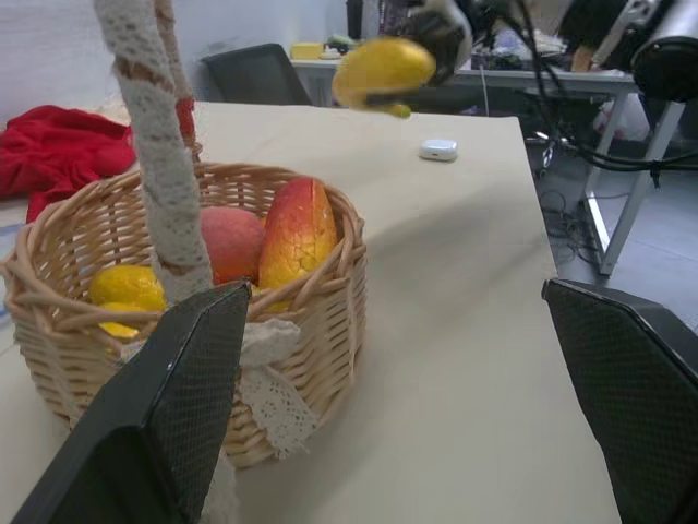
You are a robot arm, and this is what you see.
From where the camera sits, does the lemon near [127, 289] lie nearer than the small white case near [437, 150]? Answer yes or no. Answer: yes
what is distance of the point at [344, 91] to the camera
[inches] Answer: roughly 13.1 inches
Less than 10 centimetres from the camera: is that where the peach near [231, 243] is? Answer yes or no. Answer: no
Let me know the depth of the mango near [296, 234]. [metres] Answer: roughly 0.260 metres
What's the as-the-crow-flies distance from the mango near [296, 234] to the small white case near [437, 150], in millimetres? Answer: roughly 406 millimetres
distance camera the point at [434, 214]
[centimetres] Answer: roughly 46.8 centimetres
